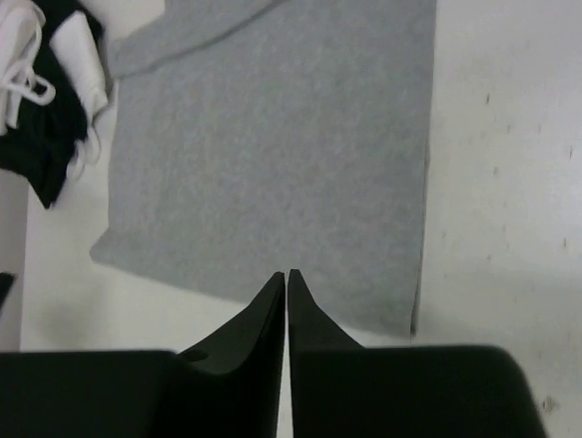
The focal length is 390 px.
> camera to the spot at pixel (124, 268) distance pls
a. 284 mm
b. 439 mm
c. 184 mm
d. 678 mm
b.
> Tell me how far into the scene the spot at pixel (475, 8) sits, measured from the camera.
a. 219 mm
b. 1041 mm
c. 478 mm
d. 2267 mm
a.
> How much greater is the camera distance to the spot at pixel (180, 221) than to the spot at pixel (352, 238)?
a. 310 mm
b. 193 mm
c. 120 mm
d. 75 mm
c.
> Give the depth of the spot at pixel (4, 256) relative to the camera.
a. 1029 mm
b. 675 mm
b.
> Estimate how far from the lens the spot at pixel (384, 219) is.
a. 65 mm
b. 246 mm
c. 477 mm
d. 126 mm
b.
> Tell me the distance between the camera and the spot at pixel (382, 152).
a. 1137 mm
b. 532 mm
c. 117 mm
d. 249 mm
d.
